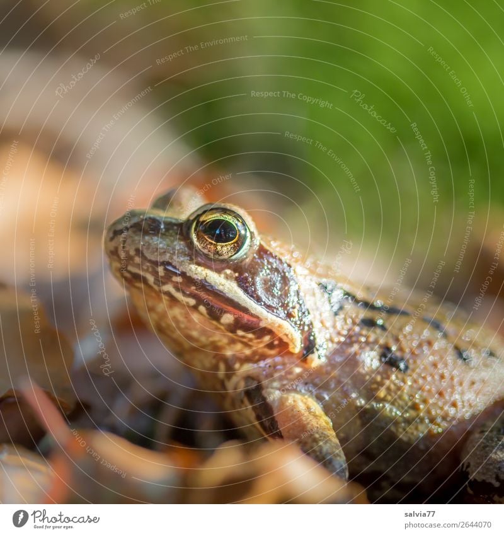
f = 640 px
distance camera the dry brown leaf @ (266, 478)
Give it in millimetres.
About 59 millimetres
